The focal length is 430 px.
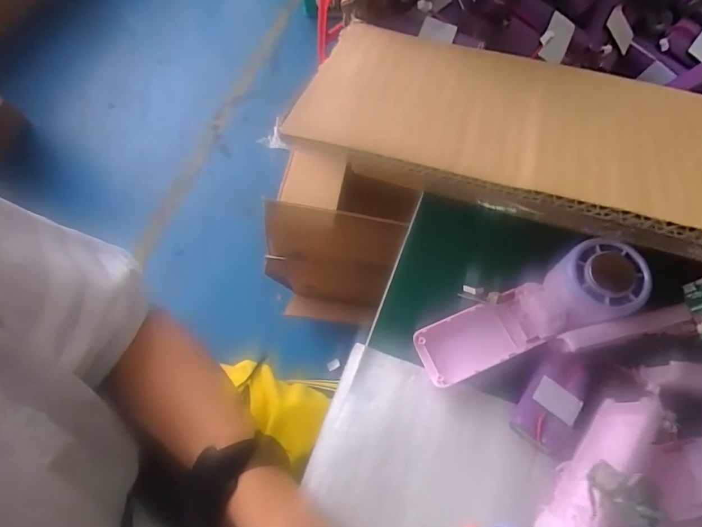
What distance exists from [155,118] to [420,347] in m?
1.40

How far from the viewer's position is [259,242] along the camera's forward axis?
119.9 centimetres

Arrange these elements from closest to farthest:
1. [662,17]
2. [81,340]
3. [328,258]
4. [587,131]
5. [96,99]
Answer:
1. [587,131]
2. [81,340]
3. [662,17]
4. [328,258]
5. [96,99]

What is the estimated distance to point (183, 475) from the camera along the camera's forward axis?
34.4 centimetres

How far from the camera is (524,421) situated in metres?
0.29

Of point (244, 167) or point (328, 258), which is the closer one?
point (328, 258)

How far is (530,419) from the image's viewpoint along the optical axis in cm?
28.9

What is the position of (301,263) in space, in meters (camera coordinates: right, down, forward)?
(-0.087, 0.000, 0.755)

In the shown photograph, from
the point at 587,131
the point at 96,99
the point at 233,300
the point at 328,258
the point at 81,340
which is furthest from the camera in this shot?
the point at 96,99

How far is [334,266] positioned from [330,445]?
1.496ft

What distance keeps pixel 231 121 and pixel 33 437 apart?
115.9 cm

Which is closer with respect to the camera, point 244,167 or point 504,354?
point 504,354

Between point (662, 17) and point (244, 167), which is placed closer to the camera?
point (662, 17)

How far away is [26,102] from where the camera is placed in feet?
4.60

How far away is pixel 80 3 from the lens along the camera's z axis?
152.1cm

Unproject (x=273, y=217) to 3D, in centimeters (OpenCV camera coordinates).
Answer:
(-11.9, -7.1, 66.1)

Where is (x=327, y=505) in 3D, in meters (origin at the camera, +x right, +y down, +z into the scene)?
(-0.016, 0.162, 0.286)

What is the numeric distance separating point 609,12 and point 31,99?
169.6 cm

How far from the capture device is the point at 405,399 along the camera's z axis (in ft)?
1.01

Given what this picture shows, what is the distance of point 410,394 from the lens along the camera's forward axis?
31.0 cm

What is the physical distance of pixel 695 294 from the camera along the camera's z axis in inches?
11.48

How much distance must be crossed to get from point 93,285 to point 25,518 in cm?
14.2

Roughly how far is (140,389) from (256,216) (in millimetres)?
937
